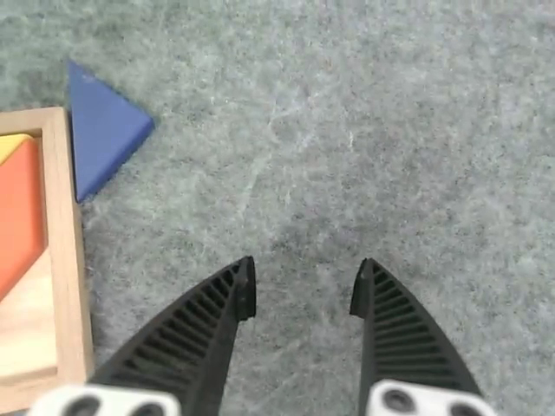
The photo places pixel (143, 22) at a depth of 0.197 m.
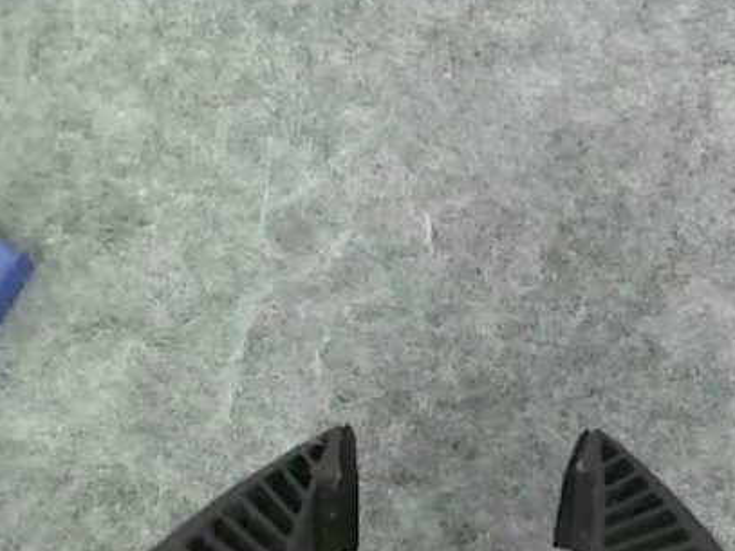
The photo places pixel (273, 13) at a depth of 0.223 m.
